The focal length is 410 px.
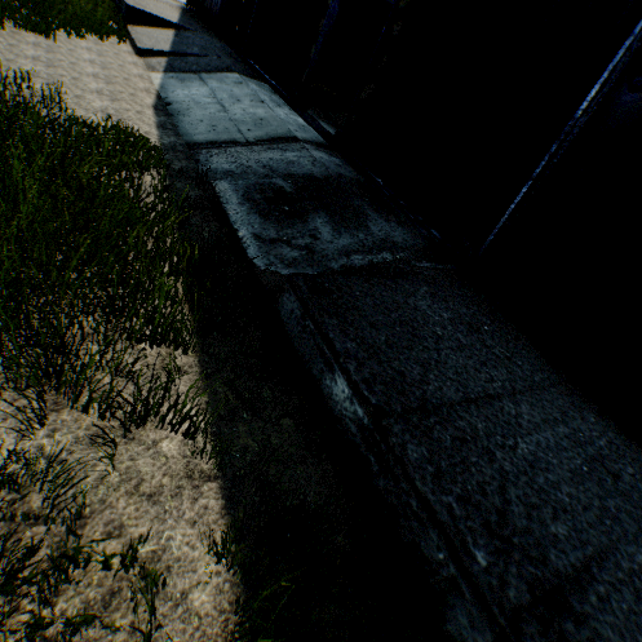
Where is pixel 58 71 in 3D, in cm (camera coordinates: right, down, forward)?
(-503, -483, 784)

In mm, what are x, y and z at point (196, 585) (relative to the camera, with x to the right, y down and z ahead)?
(-688, 1471, 2455)

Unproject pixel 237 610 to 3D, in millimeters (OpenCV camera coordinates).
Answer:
(-471, 1636, 2497)

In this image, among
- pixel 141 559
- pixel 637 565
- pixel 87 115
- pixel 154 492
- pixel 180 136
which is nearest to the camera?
pixel 141 559

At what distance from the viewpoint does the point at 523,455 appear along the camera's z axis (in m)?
3.52

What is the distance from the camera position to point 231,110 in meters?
8.98

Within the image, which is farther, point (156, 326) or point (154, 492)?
point (156, 326)

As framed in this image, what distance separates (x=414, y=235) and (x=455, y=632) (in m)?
5.19

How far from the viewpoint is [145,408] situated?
306 cm

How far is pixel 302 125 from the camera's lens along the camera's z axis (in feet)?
30.5

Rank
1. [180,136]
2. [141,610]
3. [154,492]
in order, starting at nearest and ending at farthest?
[141,610] < [154,492] < [180,136]

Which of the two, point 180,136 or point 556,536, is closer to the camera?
point 556,536

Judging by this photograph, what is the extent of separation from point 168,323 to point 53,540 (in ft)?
5.66

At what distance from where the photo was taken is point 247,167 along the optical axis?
7196 mm

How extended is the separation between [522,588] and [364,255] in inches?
159

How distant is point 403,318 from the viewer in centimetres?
446

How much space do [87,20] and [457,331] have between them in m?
12.7

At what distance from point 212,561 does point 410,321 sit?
9.33 feet

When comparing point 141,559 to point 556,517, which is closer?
point 141,559

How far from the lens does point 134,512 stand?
274cm

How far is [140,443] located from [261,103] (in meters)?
8.79

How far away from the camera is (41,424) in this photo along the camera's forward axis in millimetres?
2845

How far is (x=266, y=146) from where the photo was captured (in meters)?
7.88
